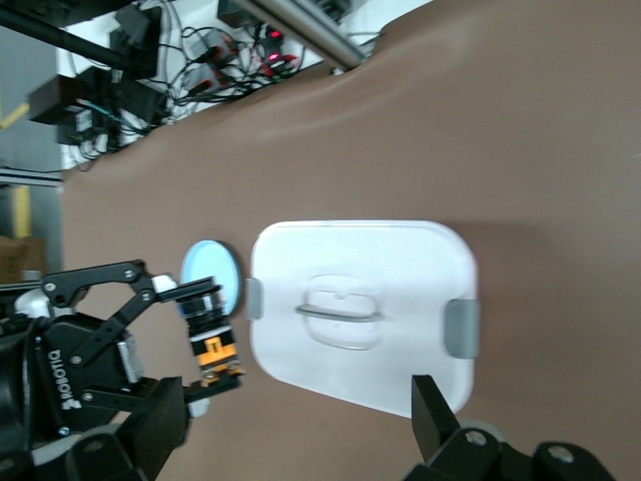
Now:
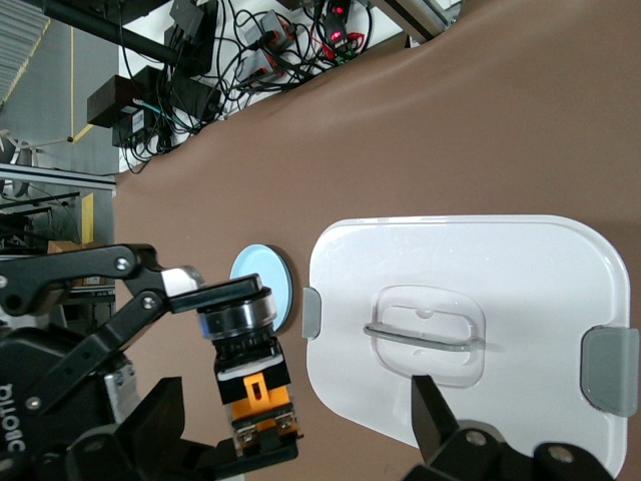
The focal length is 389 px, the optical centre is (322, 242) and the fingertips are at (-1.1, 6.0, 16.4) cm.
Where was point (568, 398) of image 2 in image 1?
[434, 350]
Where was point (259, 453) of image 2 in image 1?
[218, 384]
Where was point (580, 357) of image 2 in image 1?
[441, 321]
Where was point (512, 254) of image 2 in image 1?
[400, 249]
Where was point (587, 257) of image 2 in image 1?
[447, 251]
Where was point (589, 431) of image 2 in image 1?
[448, 371]
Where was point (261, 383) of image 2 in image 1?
[218, 343]
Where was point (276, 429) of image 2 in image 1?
[228, 370]
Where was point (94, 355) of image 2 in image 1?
[114, 329]
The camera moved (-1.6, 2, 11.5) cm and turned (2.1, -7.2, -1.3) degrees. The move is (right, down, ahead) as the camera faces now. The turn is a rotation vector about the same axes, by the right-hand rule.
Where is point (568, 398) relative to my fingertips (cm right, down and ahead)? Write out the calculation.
Same point in image 1: (434, 350)
Lens distortion: small
With the camera's turn undone = (434, 350) rotated by (-2.1, 7.2, 1.3) degrees = (488, 374)
Disparity in x = 488 - 568 = -80 px
Pixels from centre = 488 - 322 = 166 px
Depth = (focal length × move right - pixels from centre × move ahead) / disparity = (389 × (-1.6) - 166 × 11.5) / (-80) = (-622.4 - 1909) / (-80) = -2531.4 / (-80) = 31.6 cm
Right of the camera ≈ 20.2 cm
Down from the camera ≈ 12.9 cm
From the fingertips = (right, down, depth) - fingertips = (20.2, 12.9, 31.6) - (-1.1, 6.0, 16.4) = (21.3, 6.9, 15.2) cm
Between the fingers? no
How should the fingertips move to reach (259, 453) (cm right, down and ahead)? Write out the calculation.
Same point in image 1: (218, 384)
Lens distortion: small
With the camera's turn undone = (218, 384) rotated by (-2.1, 7.2, 1.3) degrees = (265, 395)
Disparity in y = 395 - 453 = -58 px
Pixels from centre = 395 - 242 = 153 px
Depth = (focal length × move down - pixels from centre × move ahead) / disparity = (389 × 2 - 153 × 11.5) / (-58) = (778 - 1759.5) / (-58) = -981.5 / (-58) = 16.9 cm
Right of the camera = (x - centre x) × depth / focal length = (259 - 322) × 16.9 / 389 = -2.7 cm
Down from the camera = (y - centre y) × depth / focal length = (453 - 242) × 16.9 / 389 = 9.2 cm
From the fingertips = (right, down, depth) - fingertips = (-2.7, 9.2, 16.9) - (-1.1, 6.0, 16.4) = (-1.6, 3.2, 0.5) cm
Between the fingers? no
